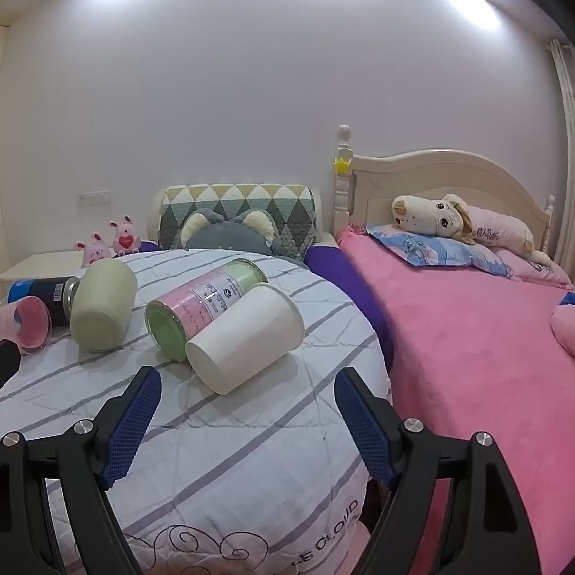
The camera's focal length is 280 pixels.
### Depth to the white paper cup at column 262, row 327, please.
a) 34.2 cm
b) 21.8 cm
b

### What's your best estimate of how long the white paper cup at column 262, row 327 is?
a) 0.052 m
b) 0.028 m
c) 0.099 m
c

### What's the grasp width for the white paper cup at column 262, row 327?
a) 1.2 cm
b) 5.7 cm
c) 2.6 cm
b

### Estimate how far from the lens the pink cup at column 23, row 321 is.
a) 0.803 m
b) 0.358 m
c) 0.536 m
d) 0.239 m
d

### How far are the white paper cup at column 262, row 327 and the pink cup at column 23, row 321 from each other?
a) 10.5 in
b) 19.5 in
a

